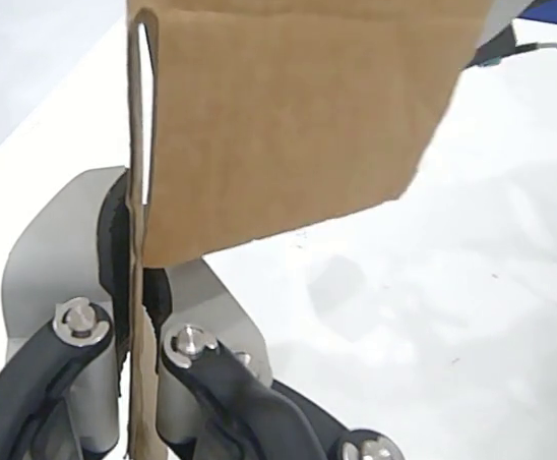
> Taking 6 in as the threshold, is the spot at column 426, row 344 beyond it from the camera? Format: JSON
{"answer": true}
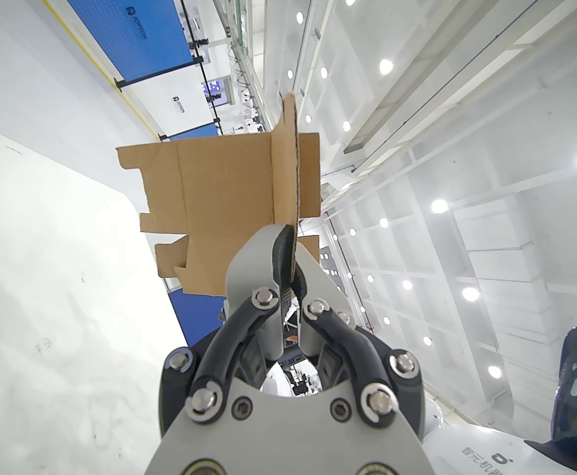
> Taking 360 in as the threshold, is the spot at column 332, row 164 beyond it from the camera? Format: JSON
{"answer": false}
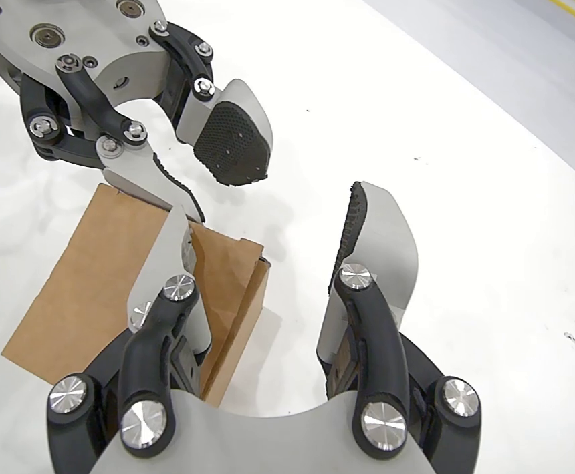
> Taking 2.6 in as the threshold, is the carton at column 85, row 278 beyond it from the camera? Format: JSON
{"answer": true}
